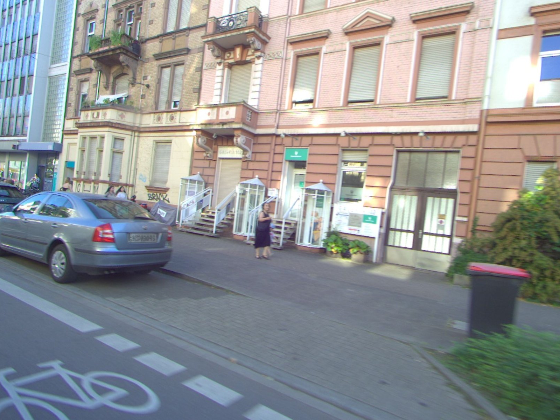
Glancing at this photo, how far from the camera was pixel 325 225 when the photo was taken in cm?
1268

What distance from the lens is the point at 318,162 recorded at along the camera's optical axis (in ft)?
43.3

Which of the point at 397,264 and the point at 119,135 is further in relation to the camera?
the point at 119,135

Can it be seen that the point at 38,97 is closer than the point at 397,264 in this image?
No

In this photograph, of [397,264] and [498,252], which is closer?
[498,252]

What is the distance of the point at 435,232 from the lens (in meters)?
11.2

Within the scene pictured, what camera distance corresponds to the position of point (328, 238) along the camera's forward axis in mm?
11701

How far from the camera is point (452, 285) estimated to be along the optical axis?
891cm

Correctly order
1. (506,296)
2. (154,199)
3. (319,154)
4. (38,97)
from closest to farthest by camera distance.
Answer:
(506,296), (319,154), (154,199), (38,97)

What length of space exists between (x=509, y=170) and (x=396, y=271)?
4274mm

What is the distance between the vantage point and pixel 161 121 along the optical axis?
18.0 meters

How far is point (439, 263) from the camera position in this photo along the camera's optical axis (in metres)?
11.0

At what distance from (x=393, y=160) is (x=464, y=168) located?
217 cm

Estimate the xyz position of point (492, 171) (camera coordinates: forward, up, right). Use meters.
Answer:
(10.13, 1.10, 6.27)

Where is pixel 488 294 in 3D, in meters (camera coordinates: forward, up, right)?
(4.46, -1.06, 2.73)

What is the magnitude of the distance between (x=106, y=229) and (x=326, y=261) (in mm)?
6817

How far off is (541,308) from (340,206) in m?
6.51

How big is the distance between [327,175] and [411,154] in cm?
302

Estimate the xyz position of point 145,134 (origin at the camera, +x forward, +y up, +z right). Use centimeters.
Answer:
(1867, 388, -717)

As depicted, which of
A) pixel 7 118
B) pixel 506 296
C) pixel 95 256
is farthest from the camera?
pixel 7 118

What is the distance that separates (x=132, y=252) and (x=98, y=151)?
1577cm

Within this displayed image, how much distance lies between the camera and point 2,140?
93.1 ft

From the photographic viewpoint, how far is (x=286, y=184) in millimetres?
14194
